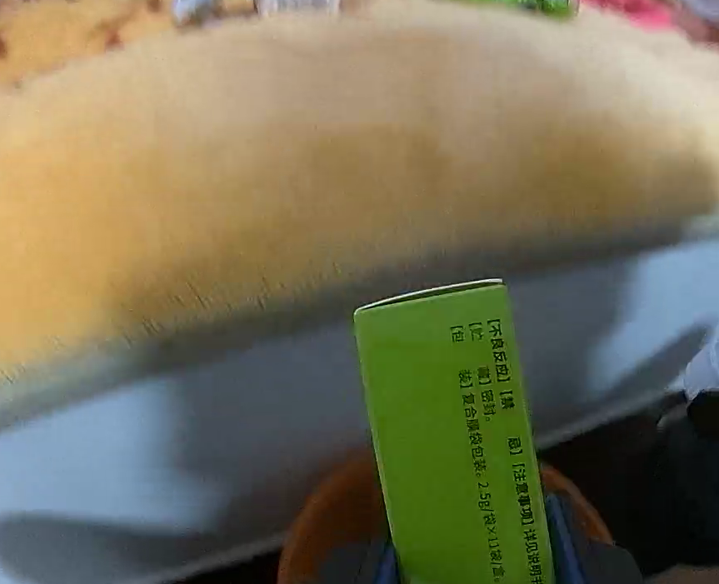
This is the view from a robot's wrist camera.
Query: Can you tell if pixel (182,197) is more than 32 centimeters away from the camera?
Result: no
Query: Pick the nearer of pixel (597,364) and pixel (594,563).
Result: pixel (594,563)
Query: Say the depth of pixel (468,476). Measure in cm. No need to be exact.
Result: 9 centimeters
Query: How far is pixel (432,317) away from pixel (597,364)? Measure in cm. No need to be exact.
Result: 39 centimeters
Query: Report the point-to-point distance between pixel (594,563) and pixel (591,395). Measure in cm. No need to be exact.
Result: 46 centimeters
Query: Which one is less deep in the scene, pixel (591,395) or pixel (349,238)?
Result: pixel (349,238)
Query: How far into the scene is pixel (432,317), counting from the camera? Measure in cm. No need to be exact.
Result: 9 centimeters
